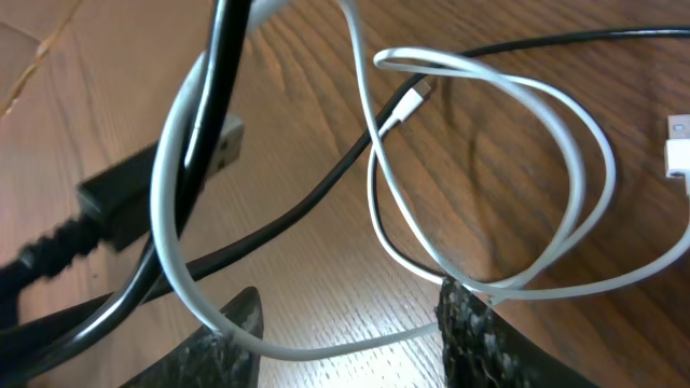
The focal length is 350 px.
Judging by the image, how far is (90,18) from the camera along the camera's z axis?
1.671ft

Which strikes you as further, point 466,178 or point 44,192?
point 44,192

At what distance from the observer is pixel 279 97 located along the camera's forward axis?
0.254 metres

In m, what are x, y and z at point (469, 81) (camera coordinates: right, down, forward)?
(0.067, -0.058, 0.183)

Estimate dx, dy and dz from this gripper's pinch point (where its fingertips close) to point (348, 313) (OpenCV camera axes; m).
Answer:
(0.004, 0.029, 0.089)

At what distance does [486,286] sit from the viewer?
0.153 m

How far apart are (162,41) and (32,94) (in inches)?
13.85

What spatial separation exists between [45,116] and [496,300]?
0.621m

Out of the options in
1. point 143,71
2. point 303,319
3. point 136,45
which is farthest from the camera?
point 136,45

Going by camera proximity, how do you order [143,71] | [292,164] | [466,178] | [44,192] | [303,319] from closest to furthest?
[466,178] < [303,319] < [292,164] < [143,71] < [44,192]

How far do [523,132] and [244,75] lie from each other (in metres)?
0.214

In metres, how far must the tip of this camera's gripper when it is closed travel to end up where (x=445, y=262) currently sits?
0.085

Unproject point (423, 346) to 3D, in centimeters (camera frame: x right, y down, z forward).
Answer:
(3.8, 7.1, 16.1)

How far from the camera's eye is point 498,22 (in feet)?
0.601

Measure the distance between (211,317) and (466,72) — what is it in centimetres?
16.9

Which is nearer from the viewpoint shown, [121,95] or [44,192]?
[121,95]

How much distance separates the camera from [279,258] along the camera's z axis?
0.710 ft

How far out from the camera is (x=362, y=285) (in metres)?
0.184

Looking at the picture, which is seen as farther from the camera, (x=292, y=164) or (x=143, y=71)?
(x=143, y=71)

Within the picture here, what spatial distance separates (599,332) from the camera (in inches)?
5.12

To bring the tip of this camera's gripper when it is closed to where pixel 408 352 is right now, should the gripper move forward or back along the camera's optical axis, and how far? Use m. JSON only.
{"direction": "forward", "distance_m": 0.069}

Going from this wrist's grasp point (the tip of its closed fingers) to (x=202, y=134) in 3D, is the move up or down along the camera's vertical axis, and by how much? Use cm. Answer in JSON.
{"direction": "up", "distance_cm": 4.5}

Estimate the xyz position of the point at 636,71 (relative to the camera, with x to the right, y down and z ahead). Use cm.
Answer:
(12.4, -5.1, 14.6)

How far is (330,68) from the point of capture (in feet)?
0.774

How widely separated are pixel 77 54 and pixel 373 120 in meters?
0.523

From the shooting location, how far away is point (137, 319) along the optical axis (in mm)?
273

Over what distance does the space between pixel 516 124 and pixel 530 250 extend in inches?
2.34
